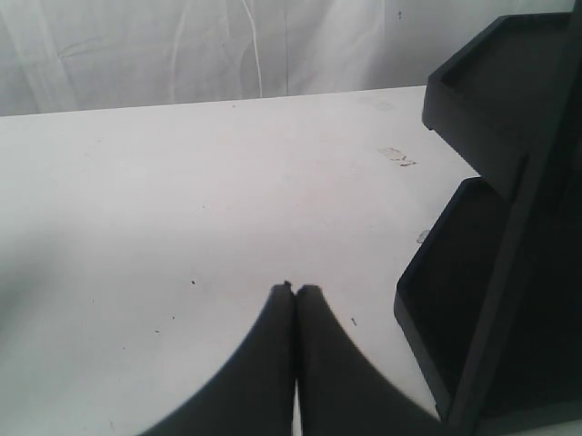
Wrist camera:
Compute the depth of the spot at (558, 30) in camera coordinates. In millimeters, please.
366 mm

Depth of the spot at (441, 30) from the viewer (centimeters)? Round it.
81 cm

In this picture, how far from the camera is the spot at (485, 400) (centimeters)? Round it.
27 cm

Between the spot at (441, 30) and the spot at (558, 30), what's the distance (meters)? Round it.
0.48 m

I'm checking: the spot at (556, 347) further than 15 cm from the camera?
Yes

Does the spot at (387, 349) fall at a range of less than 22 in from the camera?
Yes

